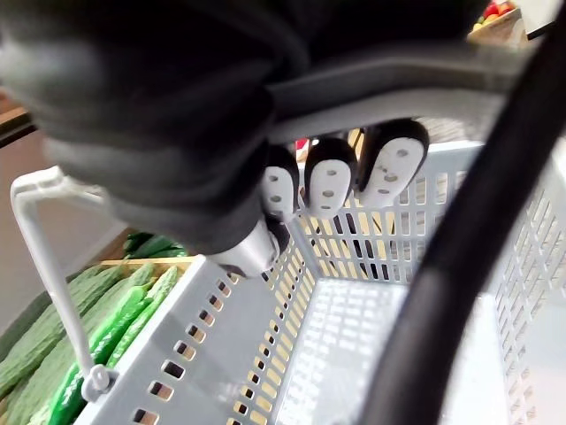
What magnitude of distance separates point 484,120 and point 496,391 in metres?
0.30

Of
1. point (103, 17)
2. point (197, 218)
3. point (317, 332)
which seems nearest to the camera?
point (103, 17)

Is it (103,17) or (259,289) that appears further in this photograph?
(259,289)

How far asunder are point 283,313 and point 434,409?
29.4 centimetres

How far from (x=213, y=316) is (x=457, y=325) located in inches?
8.62

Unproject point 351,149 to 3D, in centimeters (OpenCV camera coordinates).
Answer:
(2.5, -2.5, 9.0)

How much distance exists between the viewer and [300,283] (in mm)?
354

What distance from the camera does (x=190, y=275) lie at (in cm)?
22.6

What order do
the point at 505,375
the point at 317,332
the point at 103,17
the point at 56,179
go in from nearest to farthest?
the point at 103,17
the point at 56,179
the point at 505,375
the point at 317,332

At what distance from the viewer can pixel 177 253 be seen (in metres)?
0.72

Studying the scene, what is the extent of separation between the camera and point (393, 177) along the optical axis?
0.09 metres

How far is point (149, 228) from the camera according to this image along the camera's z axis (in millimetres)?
76

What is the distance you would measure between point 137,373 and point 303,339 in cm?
22.3

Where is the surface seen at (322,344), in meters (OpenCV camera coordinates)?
(0.059, 0.157, 0.343)

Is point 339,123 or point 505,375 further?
point 505,375

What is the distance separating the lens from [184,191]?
6.4 centimetres

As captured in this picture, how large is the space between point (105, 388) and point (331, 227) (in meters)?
0.25

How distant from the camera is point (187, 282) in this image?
22.1 cm

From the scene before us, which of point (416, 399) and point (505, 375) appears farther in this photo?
point (505, 375)

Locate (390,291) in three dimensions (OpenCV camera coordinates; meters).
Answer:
(0.146, 0.088, 0.343)

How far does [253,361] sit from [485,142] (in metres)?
0.29

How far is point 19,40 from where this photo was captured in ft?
0.14

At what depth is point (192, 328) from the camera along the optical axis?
221 mm
